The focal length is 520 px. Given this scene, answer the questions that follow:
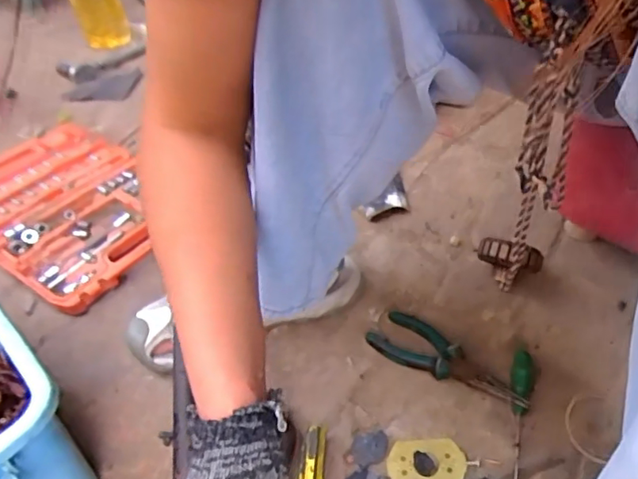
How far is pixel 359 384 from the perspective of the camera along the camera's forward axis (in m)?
0.575

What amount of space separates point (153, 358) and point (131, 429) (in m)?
0.073

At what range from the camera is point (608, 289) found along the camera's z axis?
0.610m

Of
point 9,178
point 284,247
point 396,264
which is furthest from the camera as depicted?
point 9,178

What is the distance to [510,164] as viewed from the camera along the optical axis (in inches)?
32.44

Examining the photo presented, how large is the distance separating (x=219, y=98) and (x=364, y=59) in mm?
101

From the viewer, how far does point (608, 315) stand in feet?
1.938

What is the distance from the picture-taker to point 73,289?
709mm

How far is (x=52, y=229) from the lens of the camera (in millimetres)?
798

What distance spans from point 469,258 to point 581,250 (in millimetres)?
149

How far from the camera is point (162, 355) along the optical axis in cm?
60.3

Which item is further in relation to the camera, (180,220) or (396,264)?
(396,264)

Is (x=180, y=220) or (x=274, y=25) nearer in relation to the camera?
(x=274, y=25)

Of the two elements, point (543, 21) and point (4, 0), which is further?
point (4, 0)

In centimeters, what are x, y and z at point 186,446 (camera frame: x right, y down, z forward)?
(-11.8, 19.1, 50.3)

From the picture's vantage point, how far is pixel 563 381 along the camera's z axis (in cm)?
53.1

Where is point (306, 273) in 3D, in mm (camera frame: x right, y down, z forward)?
(-8, 31, 485)

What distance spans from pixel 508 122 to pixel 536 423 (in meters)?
0.492

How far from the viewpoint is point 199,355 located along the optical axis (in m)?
0.330

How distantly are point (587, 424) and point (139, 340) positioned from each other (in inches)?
18.85

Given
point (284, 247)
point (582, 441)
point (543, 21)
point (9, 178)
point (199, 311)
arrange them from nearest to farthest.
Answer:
point (543, 21) < point (199, 311) < point (284, 247) < point (582, 441) < point (9, 178)

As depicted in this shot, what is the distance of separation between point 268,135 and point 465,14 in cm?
14.8

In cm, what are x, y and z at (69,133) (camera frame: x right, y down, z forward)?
(-43.9, -19.1, 101.2)
